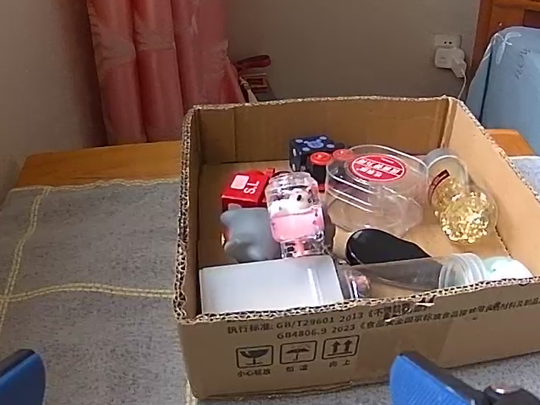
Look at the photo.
How much does the pink bottle-shaped keychain charm measure along its longest side? Tell me briefly. Answer: Roughly 52 mm.
check: width of the pink bottle-shaped keychain charm < 10 mm? True or false? Answer: false
For the log: distance between the pink bottle-shaped keychain charm at 294,205 and the cardboard box at 341,343? Answer in a sentence. Answer: It comes to 90 mm.
